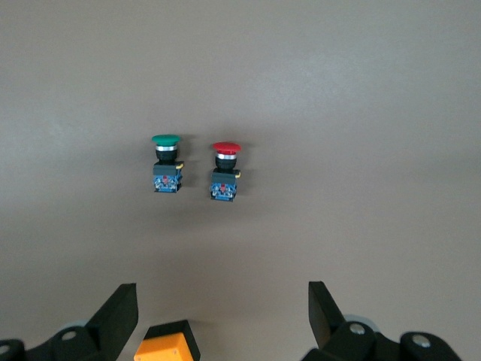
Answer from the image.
(1) Lateral offset, tool tip to the green-capped button at column 162, row 139 (cm)? No need to be exact.
Solution: 9 centimetres left
(2) Compute the depth of the red cap at column 226, row 148 in camera coordinates. In cm, please. No need to be exact.
Solution: 39 centimetres
(3) Teleop check: in the wrist view, should I jog up or down to line up with the red cap at column 226, row 148, and how far (cm)? No need to be exact.
Solution: 8 centimetres up
(4) How far must you still advance to be level with the green-capped button at column 162, row 139 (cm)? No need to be exact.
Solution: 24 centimetres
(5) Determine the vertical component, in the gripper camera image, of the green-capped button at column 162, row 139's offset from the gripper's pointing line. In cm, please. No need to be exact.
Solution: 9 centimetres up
